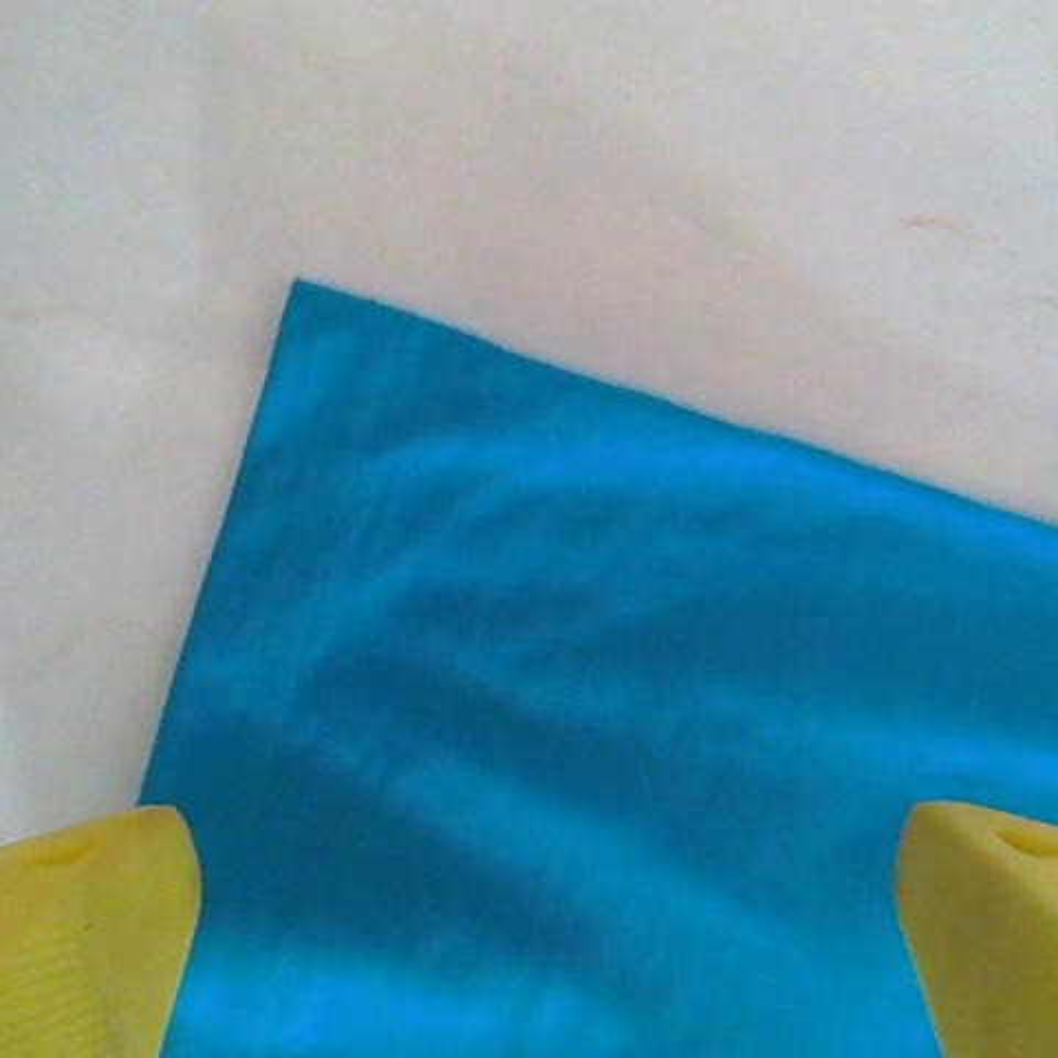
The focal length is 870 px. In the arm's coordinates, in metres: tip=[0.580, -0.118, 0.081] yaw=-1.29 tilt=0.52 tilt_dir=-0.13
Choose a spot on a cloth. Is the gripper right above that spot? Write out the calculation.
Cloth: pixel (576, 684)
Where the gripper would land: (469, 736)
Gap right in the image ~ 0.019 m
Gap up in the image ~ 0.008 m
Image right, in the arm's axes = (cos(yaw), sin(yaw)) = (cos(-1.29), sin(-1.29)) = (0.277, -0.961)
Image up, in the arm's axes = (-sin(yaw), cos(yaw)) = (0.961, 0.277)
Move = gap right * image right + gap up * image up = 0.019 * (0.277, -0.961) + 0.008 * (0.961, 0.277) = (0.013, -0.016) m
Goal = tip + move = (0.580, -0.118) + (0.013, -0.016) = (0.593, -0.134) m
Length of the move = sqrt(0.013**2 + (-0.016)**2) = 0.021 m
Lined up (within 0.02 m)? 0.021 >= 0.02, so no
